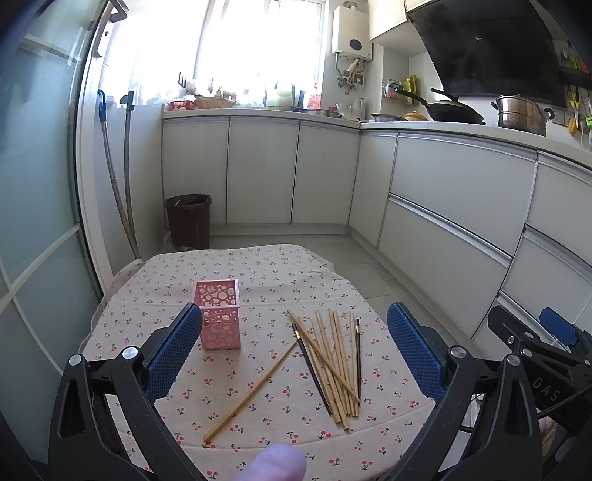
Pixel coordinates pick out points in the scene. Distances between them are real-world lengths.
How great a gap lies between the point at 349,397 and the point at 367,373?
2.42 inches

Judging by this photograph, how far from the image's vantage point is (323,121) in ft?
3.958

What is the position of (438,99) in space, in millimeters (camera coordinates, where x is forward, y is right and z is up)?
(1137, 1002, 1001)

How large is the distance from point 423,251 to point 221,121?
1.211 m

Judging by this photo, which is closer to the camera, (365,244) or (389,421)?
(389,421)

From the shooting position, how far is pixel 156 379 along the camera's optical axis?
60mm

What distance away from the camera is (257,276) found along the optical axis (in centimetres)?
55.7

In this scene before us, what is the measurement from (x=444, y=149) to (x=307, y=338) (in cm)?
82.0

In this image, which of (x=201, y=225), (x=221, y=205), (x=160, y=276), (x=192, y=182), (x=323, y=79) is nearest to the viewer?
(x=160, y=276)

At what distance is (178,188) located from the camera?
1187mm

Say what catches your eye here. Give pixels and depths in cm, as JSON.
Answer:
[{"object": "table", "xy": [259, 266], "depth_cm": 60.0}]

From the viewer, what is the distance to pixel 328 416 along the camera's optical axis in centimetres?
24.7

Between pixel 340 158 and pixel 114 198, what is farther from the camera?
pixel 340 158

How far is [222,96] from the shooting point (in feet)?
4.889

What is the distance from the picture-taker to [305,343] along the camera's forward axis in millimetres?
381

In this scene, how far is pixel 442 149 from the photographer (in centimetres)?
69.9

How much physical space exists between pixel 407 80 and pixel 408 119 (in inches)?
18.24

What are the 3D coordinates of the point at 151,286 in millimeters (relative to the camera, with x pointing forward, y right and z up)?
(469, -352, -110)
